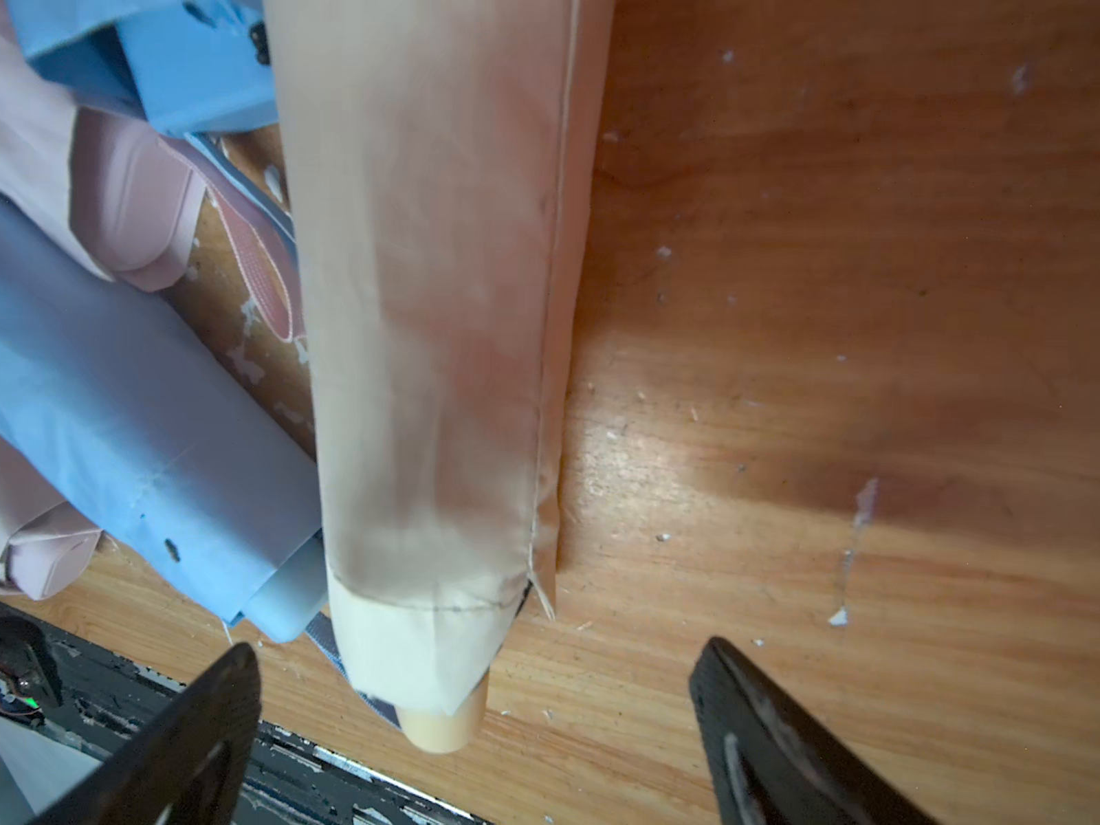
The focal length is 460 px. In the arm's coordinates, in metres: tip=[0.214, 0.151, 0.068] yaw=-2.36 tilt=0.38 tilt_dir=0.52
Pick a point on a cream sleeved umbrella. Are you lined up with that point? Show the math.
Cream sleeved umbrella: at (430, 322)
Spot straight below the gripper: (504, 619)
Gap right in the image ≈ -0.014 m
Gap up in the image ≈ 0.064 m
Image right, in the arm's axes = (cos(yaw), sin(yaw)) = (cos(-2.36), sin(-2.36)) = (-0.710, -0.704)
Image up, in the arm's axes = (-sin(yaw), cos(yaw)) = (0.704, -0.710)
Move = gap right × image right + gap up × image up = -0.014 × (-0.710, -0.704) + 0.064 × (0.704, -0.710) = (0.055, -0.036) m
Target = tip + move = (0.214, 0.151) + (0.055, -0.036) = (0.269, 0.115) m
Length of the move = √(0.055² + (-0.036)²) = 0.066 m
Lined up (within 0.02 m)? 0.066 ≥ 0.02, so no
